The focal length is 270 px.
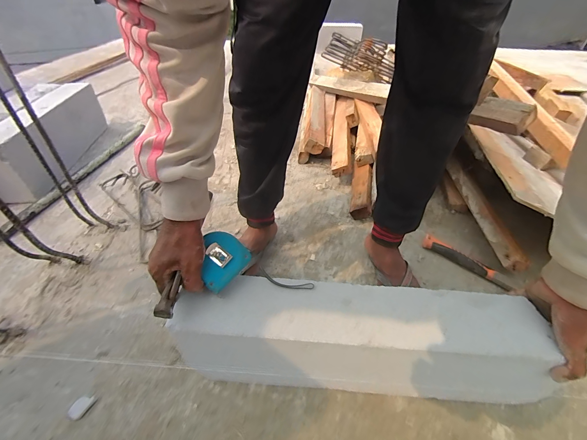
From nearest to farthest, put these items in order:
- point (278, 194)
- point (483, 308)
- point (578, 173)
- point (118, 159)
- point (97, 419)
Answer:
point (578, 173)
point (483, 308)
point (97, 419)
point (278, 194)
point (118, 159)

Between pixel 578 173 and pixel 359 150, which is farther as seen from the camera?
pixel 359 150

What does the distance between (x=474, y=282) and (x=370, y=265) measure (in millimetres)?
258

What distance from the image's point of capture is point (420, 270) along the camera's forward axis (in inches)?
27.73

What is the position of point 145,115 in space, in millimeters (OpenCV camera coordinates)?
(-770, -545, 1417)

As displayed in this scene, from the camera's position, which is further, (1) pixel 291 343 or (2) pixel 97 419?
(2) pixel 97 419

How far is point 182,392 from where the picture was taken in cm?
49.4

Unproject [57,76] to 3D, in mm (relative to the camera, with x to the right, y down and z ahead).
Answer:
(-1597, -974, 1844)

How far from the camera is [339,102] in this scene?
1284 mm

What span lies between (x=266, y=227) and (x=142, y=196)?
1.548 feet

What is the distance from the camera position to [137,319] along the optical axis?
23.21 inches

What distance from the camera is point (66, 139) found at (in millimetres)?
1000

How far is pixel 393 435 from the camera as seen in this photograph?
460mm

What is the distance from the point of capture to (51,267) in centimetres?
67.6

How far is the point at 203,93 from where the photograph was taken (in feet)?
1.020

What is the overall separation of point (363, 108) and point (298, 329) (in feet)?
3.179

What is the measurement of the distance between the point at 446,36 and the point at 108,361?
0.796 m

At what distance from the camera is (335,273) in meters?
0.694

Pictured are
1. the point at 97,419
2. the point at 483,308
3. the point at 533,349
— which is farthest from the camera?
the point at 97,419

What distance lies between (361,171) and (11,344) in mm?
985

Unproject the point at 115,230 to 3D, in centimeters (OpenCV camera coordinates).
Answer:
(-50.6, 2.9, 77.4)

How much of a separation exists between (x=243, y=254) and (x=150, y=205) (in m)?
0.599
